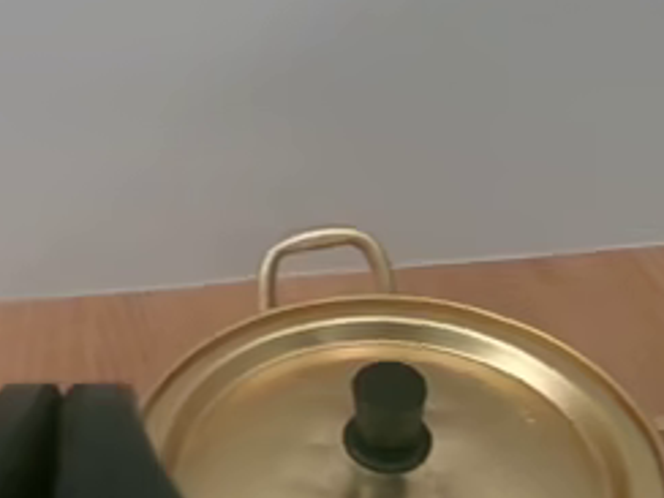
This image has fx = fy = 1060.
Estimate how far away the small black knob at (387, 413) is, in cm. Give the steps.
Actual size ≈ 3.4 cm
Edges: (387, 363), (387, 472)
Apparent size = 472 - 363 = 109 px
Depth = focal length · actual size / apparent size = 1060 · 3.4 / 109 = 33.1 cm
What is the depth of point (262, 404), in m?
0.37
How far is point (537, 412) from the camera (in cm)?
35.6
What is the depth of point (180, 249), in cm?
54.5
